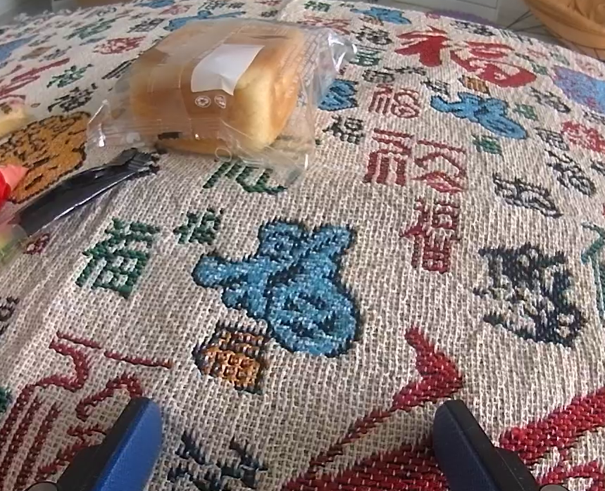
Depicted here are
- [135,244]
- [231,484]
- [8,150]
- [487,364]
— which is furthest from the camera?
[8,150]

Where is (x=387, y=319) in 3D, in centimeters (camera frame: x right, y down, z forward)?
(2.7, 2.4, 13.8)

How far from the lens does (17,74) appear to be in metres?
0.313

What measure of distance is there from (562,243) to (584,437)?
87 mm

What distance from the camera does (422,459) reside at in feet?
0.347

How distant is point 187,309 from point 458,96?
0.216 meters

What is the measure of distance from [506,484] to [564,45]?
6.268 feet

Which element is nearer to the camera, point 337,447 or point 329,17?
point 337,447

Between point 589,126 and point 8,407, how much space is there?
1.157ft

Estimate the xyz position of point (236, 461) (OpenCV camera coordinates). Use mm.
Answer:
(-17, 57, 105)

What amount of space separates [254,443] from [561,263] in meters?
0.137

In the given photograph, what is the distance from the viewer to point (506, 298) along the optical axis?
0.475 feet

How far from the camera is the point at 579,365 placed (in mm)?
125

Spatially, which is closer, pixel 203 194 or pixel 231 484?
pixel 231 484

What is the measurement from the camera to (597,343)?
130 mm

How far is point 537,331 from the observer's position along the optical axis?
134 millimetres

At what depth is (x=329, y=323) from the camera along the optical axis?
13.7cm

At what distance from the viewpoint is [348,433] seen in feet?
0.364

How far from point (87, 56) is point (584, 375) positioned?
0.402 m

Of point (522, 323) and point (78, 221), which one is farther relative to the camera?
point (78, 221)

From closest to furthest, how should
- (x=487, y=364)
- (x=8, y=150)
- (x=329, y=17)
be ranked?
(x=487, y=364), (x=8, y=150), (x=329, y=17)

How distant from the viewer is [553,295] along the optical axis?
0.479 feet

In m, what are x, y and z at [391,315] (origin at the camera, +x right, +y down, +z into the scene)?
(0.029, 0.023, 0.139)
